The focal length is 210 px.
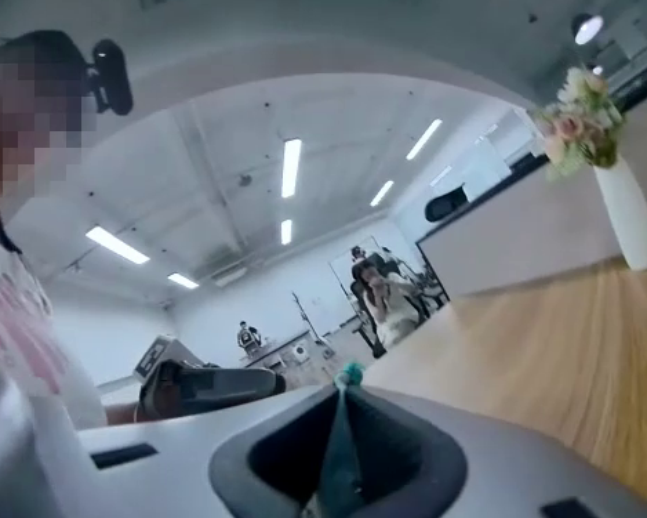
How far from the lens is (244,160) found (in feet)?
10.77

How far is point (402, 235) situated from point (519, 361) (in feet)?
20.48

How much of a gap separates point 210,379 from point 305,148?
13.671 feet

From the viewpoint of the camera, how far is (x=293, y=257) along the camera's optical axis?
5798 mm

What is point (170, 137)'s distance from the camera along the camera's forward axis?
2.04 meters

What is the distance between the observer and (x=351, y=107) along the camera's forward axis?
3205 mm

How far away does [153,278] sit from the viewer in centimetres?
412.2

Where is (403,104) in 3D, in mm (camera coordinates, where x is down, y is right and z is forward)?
(-3167, 1531, 3547)

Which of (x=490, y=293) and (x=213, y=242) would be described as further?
(x=213, y=242)

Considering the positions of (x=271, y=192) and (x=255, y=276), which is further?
(x=255, y=276)

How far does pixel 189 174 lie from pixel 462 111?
5.49 m

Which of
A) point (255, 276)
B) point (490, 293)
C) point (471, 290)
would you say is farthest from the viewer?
point (255, 276)

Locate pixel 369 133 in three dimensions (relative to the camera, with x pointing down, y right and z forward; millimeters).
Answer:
(-2659, 906, 4003)

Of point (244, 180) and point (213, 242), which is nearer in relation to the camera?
point (244, 180)

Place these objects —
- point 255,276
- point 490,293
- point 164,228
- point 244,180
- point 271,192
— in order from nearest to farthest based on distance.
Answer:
1. point 490,293
2. point 244,180
3. point 164,228
4. point 271,192
5. point 255,276

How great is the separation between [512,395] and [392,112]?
15.922 feet

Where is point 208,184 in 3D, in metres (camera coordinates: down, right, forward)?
(-1.208, -1.828, 3.085)

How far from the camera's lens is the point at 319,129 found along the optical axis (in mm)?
3412

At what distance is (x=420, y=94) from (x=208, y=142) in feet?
12.67

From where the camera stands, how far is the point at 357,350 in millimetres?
3133

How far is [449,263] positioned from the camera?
634 mm

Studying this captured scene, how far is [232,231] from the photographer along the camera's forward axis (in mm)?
4645

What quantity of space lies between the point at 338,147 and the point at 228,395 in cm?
448.0
